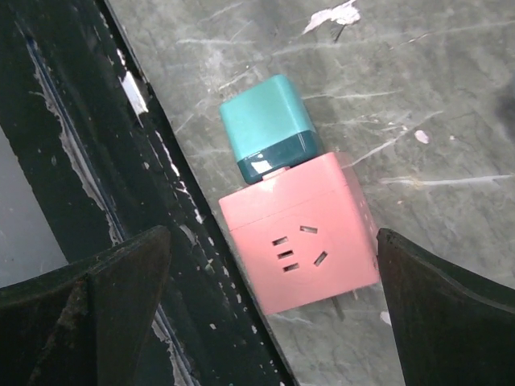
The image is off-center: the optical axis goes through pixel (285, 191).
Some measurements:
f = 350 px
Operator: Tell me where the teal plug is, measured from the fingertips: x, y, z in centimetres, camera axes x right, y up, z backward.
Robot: 0.0, 4.5, -2.2
